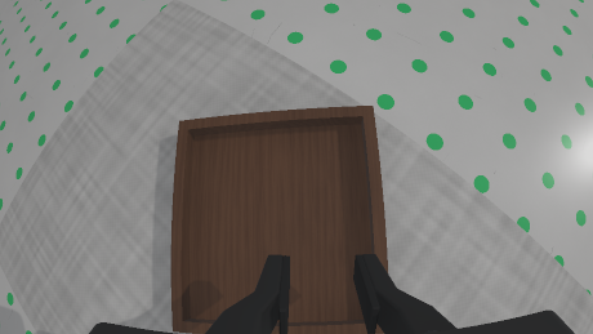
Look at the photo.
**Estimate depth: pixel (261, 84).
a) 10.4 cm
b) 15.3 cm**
b

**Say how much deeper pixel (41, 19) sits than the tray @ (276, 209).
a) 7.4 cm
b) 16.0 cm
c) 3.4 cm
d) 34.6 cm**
a

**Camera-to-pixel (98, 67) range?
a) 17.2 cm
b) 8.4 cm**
a

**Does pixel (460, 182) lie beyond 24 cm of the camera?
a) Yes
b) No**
b

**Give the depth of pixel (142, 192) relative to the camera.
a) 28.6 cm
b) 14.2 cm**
b

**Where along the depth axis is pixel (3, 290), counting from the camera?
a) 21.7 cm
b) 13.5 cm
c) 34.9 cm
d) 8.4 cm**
b

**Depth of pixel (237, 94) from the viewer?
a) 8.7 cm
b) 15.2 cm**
b

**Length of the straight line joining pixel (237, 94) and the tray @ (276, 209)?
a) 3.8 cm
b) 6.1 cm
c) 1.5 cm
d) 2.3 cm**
b

